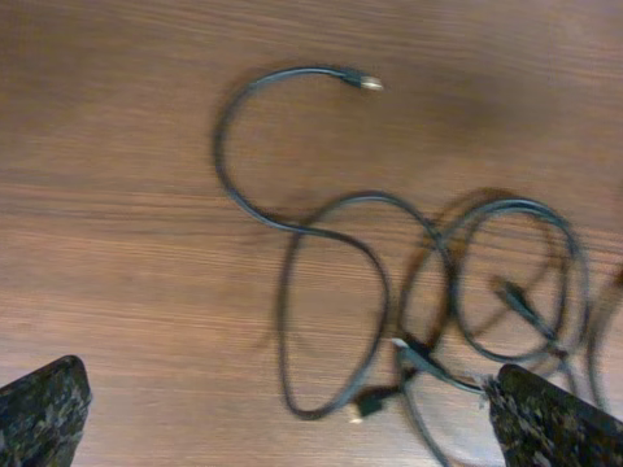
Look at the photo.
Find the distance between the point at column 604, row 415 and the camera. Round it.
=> roughly 3 inches
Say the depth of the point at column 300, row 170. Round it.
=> roughly 13 inches
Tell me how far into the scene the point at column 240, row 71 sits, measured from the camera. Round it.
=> roughly 13 inches
